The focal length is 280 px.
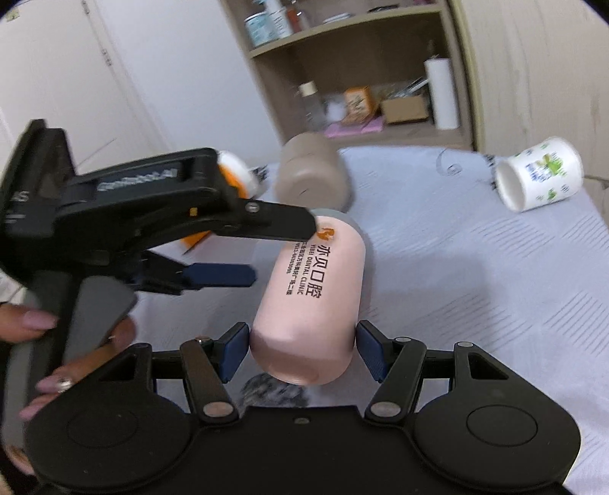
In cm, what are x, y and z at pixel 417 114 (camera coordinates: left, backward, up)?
(-30.4, -62.2, 39.0)

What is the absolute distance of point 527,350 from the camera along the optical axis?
132 millimetres

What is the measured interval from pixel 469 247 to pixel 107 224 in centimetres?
24.9

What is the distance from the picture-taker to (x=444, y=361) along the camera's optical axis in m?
0.08

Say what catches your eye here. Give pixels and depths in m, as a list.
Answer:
- pink cup (311,300): 0.130 m

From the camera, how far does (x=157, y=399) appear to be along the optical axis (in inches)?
2.19

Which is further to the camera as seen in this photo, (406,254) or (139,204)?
(406,254)

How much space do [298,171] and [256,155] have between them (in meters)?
1.07

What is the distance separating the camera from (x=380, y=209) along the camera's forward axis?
28.6cm

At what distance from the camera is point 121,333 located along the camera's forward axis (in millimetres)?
138

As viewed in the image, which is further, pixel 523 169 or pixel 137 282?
pixel 523 169

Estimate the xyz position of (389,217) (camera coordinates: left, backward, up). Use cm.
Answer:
(-8.8, -27.2, 4.6)

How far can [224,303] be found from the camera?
0.27 metres

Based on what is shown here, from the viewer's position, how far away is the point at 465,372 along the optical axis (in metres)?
0.07

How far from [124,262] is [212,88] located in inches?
47.80

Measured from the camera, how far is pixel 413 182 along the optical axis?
302mm

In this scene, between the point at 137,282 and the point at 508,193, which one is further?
the point at 508,193

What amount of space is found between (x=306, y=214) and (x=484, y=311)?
0.14 metres
